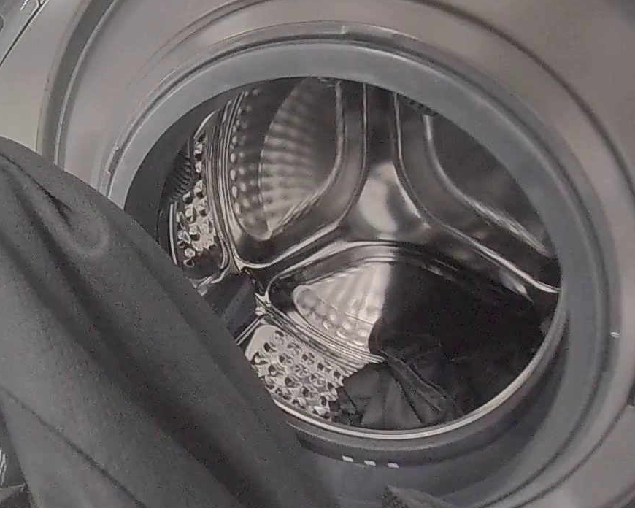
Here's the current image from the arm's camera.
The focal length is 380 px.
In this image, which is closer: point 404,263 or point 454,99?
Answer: point 454,99
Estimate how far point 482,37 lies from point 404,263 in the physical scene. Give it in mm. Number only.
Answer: 370
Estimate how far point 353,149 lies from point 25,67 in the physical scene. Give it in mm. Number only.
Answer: 341
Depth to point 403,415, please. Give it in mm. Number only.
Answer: 379
